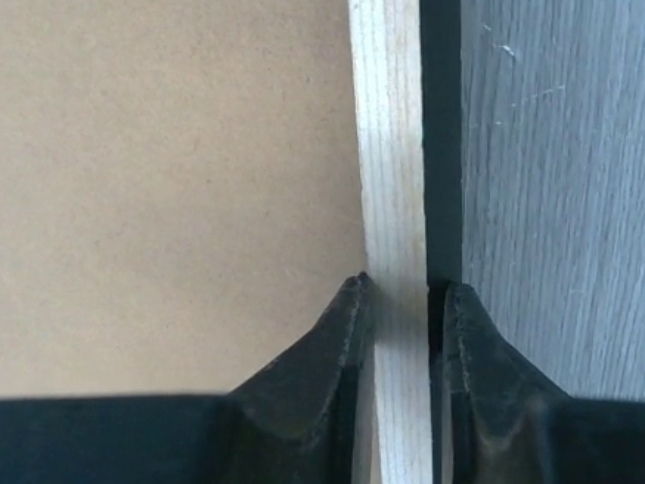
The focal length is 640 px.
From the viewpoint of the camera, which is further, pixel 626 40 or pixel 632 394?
pixel 632 394

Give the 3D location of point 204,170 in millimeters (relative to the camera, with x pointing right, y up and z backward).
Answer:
(-37, 23, -211)

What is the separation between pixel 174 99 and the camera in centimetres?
20.4

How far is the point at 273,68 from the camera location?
18.7 cm

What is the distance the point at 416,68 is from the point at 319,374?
58 millimetres

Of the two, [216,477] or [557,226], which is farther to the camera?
[557,226]

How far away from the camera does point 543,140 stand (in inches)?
8.71

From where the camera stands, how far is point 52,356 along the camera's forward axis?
27.9 centimetres

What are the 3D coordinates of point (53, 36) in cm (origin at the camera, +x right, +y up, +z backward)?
(-8.3, 6.5, -21.0)

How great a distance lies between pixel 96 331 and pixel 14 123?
0.272ft

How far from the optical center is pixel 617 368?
0.786 ft

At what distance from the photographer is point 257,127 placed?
19.7cm

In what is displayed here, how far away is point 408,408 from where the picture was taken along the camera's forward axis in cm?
15.0

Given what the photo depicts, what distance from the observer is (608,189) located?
21.9 cm

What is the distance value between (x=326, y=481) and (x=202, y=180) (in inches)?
6.24

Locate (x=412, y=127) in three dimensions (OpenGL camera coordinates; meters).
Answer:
(0.017, 0.022, -0.120)

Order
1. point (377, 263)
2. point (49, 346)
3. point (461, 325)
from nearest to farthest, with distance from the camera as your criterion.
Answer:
point (461, 325) → point (377, 263) → point (49, 346)

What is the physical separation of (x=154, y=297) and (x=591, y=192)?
164 mm

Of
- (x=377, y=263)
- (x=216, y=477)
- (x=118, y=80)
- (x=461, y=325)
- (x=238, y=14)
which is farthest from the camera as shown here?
(x=118, y=80)

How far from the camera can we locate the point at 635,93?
205 millimetres

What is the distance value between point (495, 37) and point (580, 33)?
0.029 meters

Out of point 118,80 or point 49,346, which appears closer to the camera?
point 118,80

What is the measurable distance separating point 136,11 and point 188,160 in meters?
0.047
